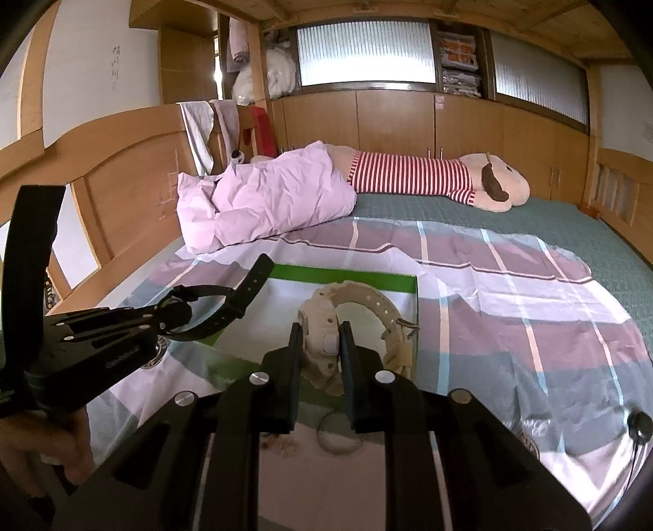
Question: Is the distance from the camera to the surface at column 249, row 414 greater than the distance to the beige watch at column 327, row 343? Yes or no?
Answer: no

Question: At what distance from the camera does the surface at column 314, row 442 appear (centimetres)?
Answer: About 23.6 cm from the camera.

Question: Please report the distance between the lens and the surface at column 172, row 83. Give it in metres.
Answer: 1.483 m.

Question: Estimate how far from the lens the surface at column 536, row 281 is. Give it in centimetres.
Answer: About 41.8 cm.

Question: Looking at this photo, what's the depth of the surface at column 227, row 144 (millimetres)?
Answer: 845 mm or so.

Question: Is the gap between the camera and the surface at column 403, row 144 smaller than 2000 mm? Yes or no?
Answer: yes

